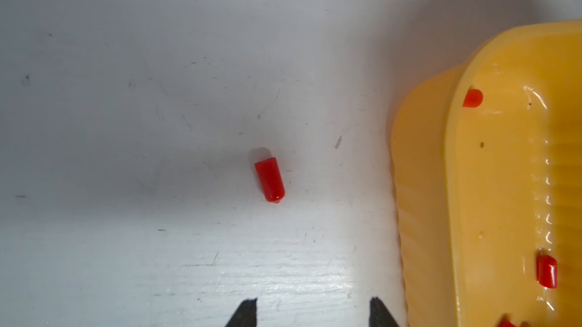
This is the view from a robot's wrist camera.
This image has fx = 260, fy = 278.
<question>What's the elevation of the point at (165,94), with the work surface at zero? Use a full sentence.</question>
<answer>Measured up from the work surface, the point at (165,94) is at 0.0 cm.</answer>
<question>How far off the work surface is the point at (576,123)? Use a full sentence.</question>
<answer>The point at (576,123) is 1.8 cm above the work surface.</answer>
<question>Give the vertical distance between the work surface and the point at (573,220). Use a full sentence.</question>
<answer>Measured up from the work surface, the point at (573,220) is at 1.9 cm.</answer>
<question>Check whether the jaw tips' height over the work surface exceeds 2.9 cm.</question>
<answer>Yep.</answer>
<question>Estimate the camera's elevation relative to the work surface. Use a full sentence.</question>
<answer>The lens's height over the work surface is 15.5 cm.</answer>
